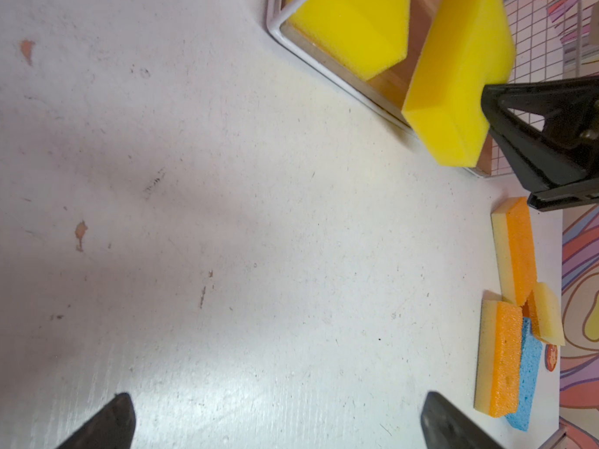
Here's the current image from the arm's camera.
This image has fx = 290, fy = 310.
Question: If the gripper moved a little to the right in this view, would it get closer to the bright yellow foam sponge near (467, 58)?
Answer: yes

Question: A scanner reads this picture one horizontal line at a time, beginning with the top line. Which of the orange sponge near (511, 218) or the bright yellow foam sponge near (467, 58) does it reach first?
Answer: the bright yellow foam sponge

Question: If two balls were rolled at equal speed straight from the camera, one to the orange sponge near (511, 218) and one to the bright yellow foam sponge near (467, 58), which object would be hit later, the bright yellow foam sponge near (467, 58) or the orange sponge near (511, 218)?
Answer: the orange sponge

Question: To get the bright yellow foam sponge near (467, 58) sharp after focusing on the orange sponge near (511, 218), would the focus have to move farther out?
Answer: no

Question: In photo terms, if a rope tied to the orange sponge near (511, 218) is pulled rightwards, does the orange sponge near (511, 218) move away from the centre or toward the centre?
Answer: away from the centre

